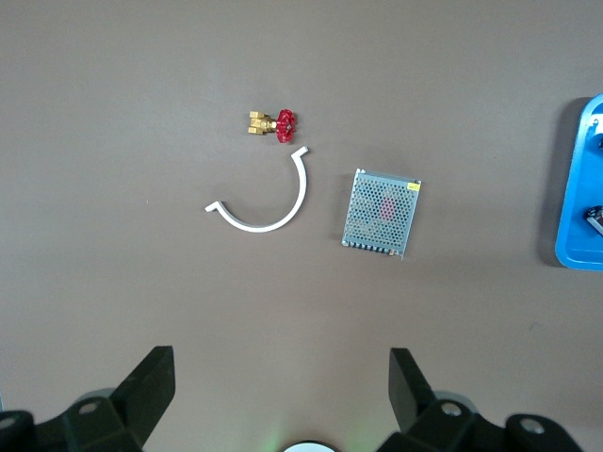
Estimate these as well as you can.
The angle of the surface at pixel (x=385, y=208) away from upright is 86 deg.
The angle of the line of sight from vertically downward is 12 deg.
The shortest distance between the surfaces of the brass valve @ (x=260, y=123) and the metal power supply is 14 centimeters.
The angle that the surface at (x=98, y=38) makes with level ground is 0 deg.
